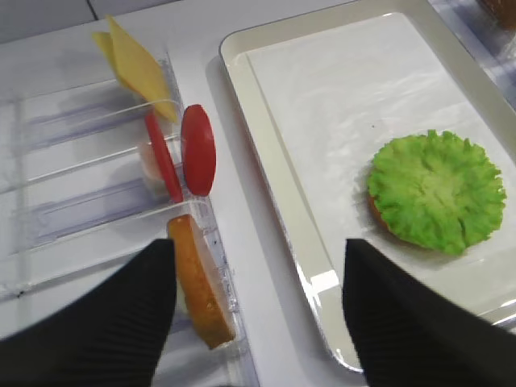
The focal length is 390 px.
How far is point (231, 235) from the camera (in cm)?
36.4
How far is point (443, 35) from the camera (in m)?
0.451
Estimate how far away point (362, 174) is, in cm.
38.4
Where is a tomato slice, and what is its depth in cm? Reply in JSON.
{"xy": [197, 143], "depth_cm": 33.2}
